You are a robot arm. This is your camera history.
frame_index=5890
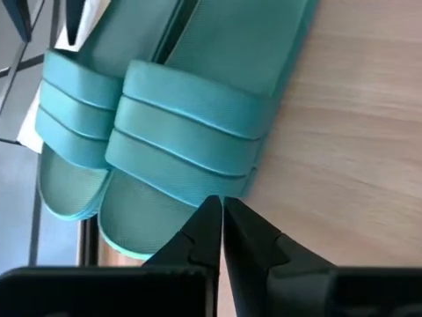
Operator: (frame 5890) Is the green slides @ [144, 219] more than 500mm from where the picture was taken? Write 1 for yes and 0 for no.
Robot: 0
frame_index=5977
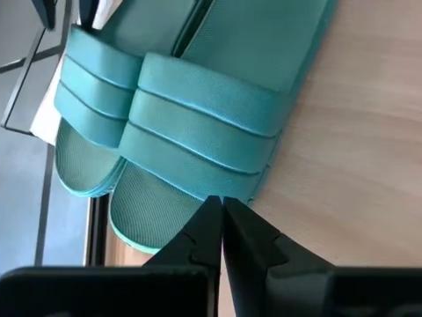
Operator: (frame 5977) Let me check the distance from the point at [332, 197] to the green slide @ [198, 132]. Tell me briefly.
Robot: About 93mm, straight-line.
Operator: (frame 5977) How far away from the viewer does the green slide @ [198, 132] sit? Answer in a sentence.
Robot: The green slide @ [198, 132] sits about 171mm away.
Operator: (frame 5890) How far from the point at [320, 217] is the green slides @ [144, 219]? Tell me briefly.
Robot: Around 119mm, point to point.
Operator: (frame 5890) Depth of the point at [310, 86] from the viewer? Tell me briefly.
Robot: 197mm, roughly.
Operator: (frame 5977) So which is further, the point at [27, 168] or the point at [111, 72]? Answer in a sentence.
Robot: That's the point at [27, 168].
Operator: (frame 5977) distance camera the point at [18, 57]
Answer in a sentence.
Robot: The camera is 2211mm from the point at [18, 57].
